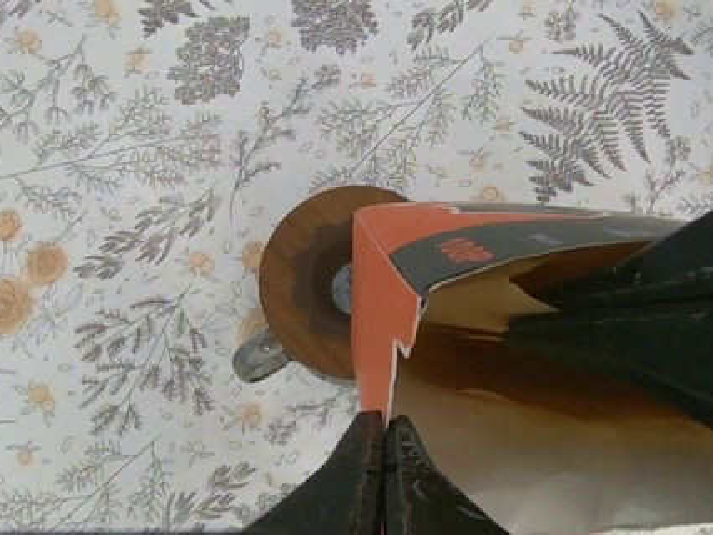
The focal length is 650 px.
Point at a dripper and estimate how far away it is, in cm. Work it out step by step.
Position in the image: (299, 276)
Edges: (295, 360), (346, 188)
Size in pixels = √((346 − 295)² + (360 − 188)²) = 179 px
True size ≈ 9.1 cm
Depth = focal length × true size / size in pixels = 650 × 9.1 / 179 = 33.0 cm
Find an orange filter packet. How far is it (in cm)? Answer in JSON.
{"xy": [439, 254], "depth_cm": 14.7}
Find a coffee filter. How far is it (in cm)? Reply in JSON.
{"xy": [573, 452], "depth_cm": 17.0}
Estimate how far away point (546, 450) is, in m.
0.170
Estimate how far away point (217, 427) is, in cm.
43.2
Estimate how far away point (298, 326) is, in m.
0.329
